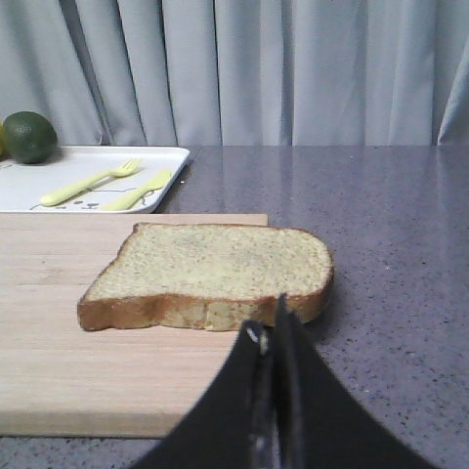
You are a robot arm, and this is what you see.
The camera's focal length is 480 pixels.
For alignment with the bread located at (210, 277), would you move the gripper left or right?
I'd say left.
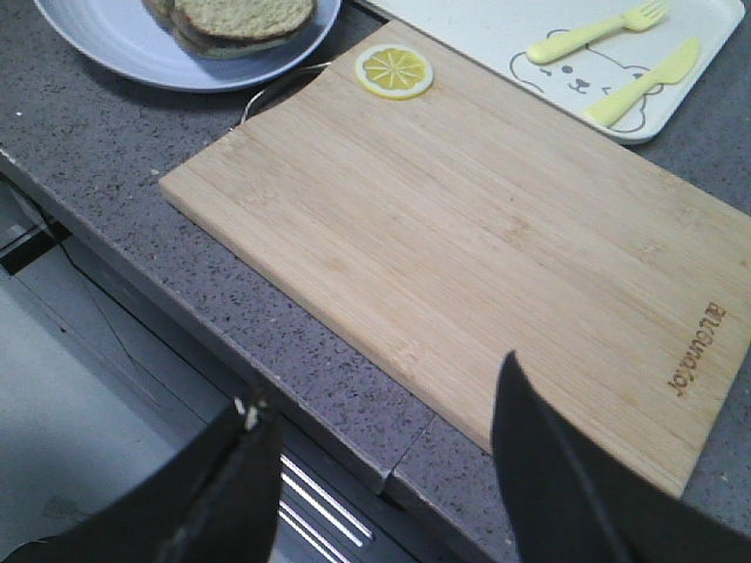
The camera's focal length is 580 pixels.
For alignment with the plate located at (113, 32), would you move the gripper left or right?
I'd say left.
